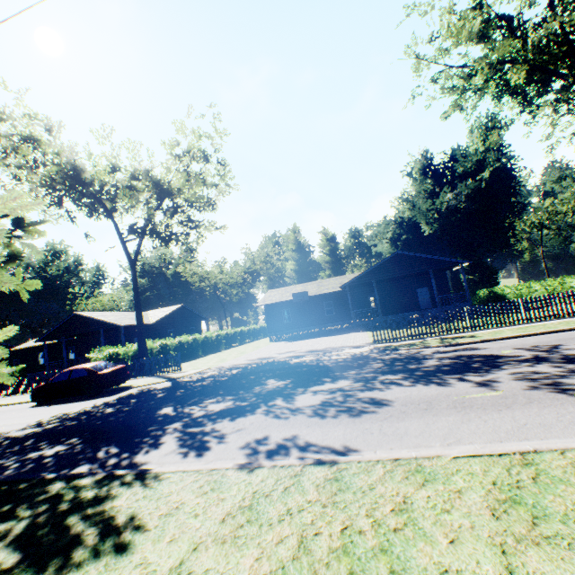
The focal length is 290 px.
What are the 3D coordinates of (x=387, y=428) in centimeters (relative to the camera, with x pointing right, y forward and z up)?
(175, 504, -246)

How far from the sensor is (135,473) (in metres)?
4.66

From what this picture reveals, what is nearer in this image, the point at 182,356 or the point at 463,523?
the point at 463,523

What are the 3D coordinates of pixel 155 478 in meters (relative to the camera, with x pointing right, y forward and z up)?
(-2.01, 4.39, -2.91)

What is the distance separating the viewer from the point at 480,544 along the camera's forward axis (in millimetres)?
2312

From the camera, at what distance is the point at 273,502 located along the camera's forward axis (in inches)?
130

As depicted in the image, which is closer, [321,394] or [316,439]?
[316,439]

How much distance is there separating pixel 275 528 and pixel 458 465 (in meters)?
2.23

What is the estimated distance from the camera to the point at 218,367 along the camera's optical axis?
17734 mm

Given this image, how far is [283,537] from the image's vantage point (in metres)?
2.74

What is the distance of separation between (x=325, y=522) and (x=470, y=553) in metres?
1.23

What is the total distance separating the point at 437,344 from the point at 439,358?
2.52 m

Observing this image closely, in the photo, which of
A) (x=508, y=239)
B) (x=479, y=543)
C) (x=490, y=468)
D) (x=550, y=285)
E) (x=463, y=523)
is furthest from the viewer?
(x=508, y=239)

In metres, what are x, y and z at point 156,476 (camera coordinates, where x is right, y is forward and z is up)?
(-2.02, 4.44, -2.92)

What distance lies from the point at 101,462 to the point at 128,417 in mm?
3525

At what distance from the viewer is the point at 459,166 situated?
1458 inches

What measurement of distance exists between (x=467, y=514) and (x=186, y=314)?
40.7 metres

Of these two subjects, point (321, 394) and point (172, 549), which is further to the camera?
point (321, 394)

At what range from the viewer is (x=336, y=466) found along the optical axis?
3.84 metres

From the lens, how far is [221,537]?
2.88 metres

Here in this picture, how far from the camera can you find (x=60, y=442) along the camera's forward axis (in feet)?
24.7

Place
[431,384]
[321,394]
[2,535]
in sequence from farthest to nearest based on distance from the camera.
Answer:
[321,394]
[431,384]
[2,535]

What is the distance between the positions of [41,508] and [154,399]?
7.32 metres
